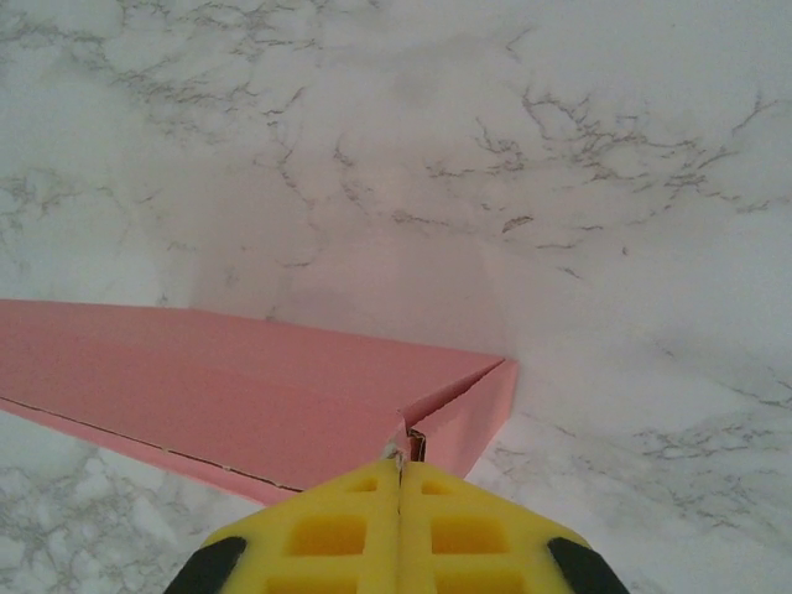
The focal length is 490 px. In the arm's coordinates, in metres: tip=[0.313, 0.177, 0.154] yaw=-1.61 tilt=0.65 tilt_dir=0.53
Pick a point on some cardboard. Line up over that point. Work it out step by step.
Cardboard: at (260, 408)
Going straight down, the gripper lands at: (493, 426)
Offset right in the image ≈ -0.043 m
Offset up in the image ≈ 0.012 m
Image right, in the arm's axes = (cos(yaw), sin(yaw)) = (cos(-1.61), sin(-1.61)) = (-0.039, -0.999)
Image up, in the arm's axes = (-sin(yaw), cos(yaw)) = (0.999, -0.039)
Move = offset right · image right + offset up · image up = -0.043 · (-0.039, -0.999) + 0.012 · (0.999, -0.039) = (0.014, 0.042) m
New position = tip + move = (0.313, 0.177) + (0.014, 0.042) = (0.327, 0.219) m
Distance to move = √(0.014² + 0.042²) = 0.044 m
Already lined up (within 0.02 m)? 0.044 ≥ 0.02, so no
